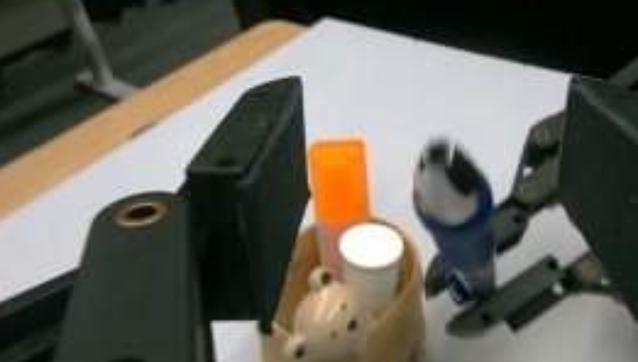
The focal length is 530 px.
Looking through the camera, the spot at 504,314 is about 6.4 inches away.
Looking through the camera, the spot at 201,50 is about 80.1 inches away.
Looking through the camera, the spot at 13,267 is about 15.3 inches away.
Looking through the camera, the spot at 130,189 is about 17.2 inches away.
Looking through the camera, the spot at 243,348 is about 12.3 inches away.
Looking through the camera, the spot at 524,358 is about 10.9 inches away.
